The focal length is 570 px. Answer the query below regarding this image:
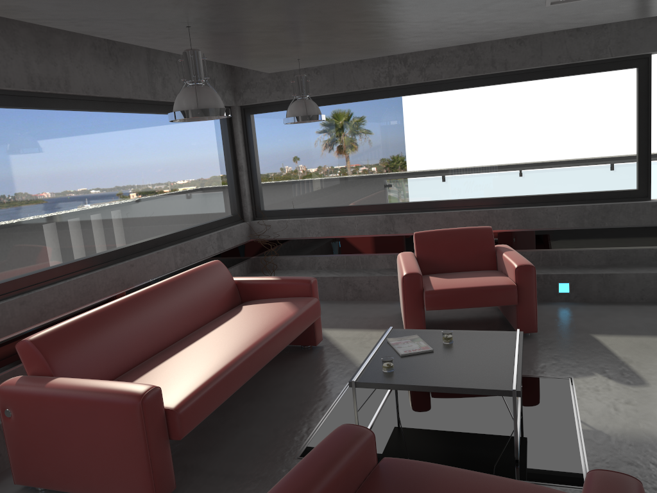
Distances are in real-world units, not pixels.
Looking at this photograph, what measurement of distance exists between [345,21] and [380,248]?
358 cm

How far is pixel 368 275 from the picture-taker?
6724 millimetres

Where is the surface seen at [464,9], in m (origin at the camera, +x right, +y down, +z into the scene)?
(0.91, -1.57, 3.78)

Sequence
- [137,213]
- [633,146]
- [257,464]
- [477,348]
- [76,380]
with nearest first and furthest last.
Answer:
[76,380] → [257,464] → [477,348] → [137,213] → [633,146]

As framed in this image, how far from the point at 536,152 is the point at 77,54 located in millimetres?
4736

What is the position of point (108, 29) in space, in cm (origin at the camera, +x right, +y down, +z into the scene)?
(-132, -130, 341)

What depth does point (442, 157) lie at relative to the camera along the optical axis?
6.71 metres

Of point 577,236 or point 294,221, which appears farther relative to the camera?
point 294,221

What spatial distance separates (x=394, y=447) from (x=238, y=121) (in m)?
5.02

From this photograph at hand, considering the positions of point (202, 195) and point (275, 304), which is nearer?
point (275, 304)

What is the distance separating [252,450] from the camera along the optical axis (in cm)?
359

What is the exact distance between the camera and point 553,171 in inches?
250

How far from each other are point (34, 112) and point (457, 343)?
369cm

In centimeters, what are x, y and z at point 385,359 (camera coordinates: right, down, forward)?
(36, 71, 359)

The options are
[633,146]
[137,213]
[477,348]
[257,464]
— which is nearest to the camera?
[257,464]

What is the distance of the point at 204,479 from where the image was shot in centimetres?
331

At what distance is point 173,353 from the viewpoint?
13.2 ft

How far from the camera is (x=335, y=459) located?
215 cm

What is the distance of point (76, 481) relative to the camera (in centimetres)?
317

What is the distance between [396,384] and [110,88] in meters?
3.69

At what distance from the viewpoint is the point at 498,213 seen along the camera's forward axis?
21.1 feet

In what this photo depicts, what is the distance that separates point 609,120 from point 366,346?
3577 mm

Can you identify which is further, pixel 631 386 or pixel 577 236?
pixel 577 236
